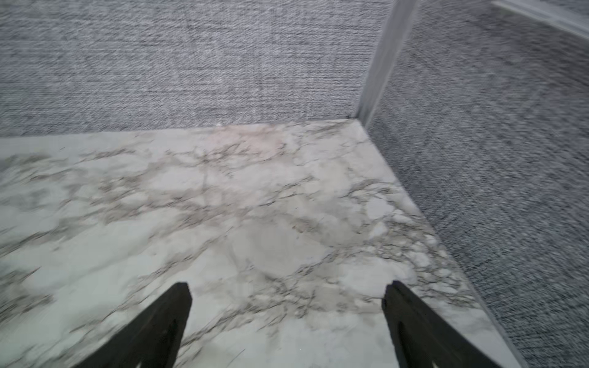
the spot at x=198, y=117 distance from viewpoint: 19.6 inches
the spot at x=210, y=311 depth value: 10.3 inches
camera proximity the spot at x=461, y=215 vs the spot at x=406, y=290: The spot at x=406, y=290
the spot at x=362, y=191 range from camera: 16.0 inches
